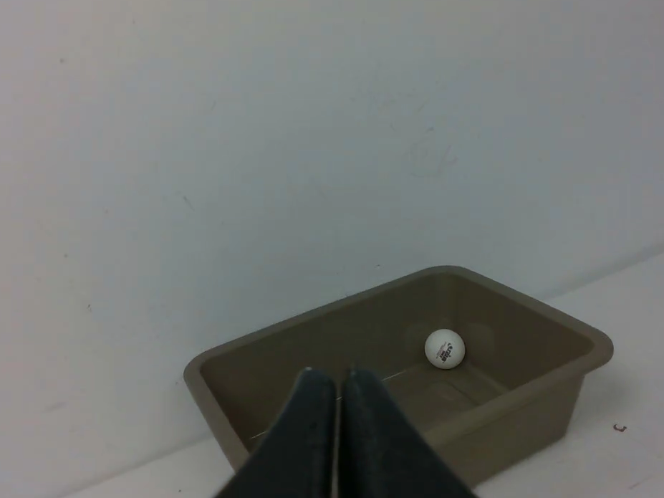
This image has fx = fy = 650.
> Point x=71, y=384 vs point x=332, y=447: is the first one farther from the camera?
[A] No [B] Yes
[B] Yes
> Tell me how far into the scene point x=13, y=390 sits, measured from the camera.
[A] 528 millimetres [B] 269 millimetres
[A] 528 millimetres
> Calculate the distance from point x=13, y=390 to point x=465, y=403.
[A] 231 millimetres [B] 398 millimetres [C] 134 millimetres [D] 687 millimetres
[B] 398 millimetres
